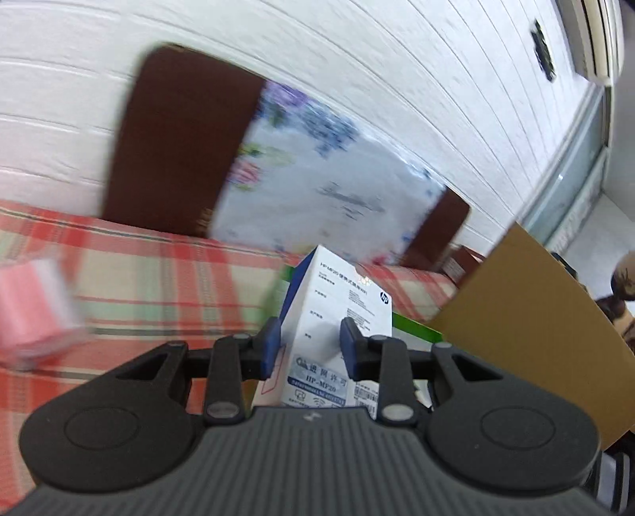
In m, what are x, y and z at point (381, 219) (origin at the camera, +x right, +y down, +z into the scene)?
(0.145, -0.075, 0.587)

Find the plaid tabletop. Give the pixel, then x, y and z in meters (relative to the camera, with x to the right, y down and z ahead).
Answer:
(159, 278), at (-0.174, 0.025, 0.312)

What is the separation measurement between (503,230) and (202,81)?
3.813ft

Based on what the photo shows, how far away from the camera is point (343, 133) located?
42.1 centimetres

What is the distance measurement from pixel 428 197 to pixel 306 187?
0.315 m

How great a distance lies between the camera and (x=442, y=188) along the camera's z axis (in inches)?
24.46

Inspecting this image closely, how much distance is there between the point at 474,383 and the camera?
0.213 feet

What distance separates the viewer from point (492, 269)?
37.8 centimetres

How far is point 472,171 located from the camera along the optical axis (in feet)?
2.187

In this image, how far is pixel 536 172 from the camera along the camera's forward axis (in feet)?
2.868

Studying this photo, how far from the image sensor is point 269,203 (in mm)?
447

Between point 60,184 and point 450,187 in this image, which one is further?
point 450,187

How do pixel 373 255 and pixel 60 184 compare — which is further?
pixel 373 255

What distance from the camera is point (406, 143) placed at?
1.692 feet

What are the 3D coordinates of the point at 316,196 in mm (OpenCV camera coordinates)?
(11, -98, 477)

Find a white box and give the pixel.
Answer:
[337, 314]

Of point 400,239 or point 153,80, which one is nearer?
point 153,80

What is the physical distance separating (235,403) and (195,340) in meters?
0.237

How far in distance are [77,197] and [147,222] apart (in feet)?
0.382
